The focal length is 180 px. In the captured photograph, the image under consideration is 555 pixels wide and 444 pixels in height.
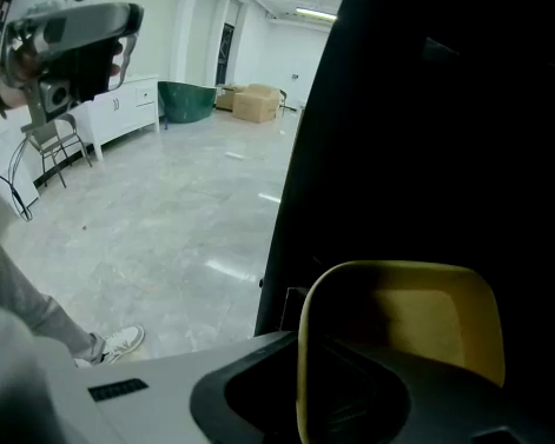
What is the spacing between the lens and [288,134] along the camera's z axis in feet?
10.774

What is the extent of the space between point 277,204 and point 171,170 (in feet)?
3.694

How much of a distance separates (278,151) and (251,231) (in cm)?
164.6

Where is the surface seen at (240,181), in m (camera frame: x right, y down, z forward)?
(-0.344, -0.375, 1.678)

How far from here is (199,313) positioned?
755 millimetres

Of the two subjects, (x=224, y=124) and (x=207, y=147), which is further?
(x=224, y=124)

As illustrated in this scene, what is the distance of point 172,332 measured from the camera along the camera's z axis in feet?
2.183

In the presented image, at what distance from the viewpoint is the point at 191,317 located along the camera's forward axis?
2.409 ft

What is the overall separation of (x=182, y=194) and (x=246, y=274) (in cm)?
90.6

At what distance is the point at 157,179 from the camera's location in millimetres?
1514

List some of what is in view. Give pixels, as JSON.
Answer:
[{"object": "black mini fridge", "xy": [500, 99]}, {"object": "yellow container", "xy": [429, 323]}]

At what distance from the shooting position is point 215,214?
1.280 m

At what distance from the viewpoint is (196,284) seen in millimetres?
867

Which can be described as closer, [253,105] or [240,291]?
[240,291]

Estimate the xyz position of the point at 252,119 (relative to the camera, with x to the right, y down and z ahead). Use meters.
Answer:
(-0.554, -2.101, 3.486)

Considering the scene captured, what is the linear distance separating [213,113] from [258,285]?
13.749ft

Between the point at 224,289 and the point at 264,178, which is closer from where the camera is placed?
the point at 224,289

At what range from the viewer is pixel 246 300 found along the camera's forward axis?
2.764 feet
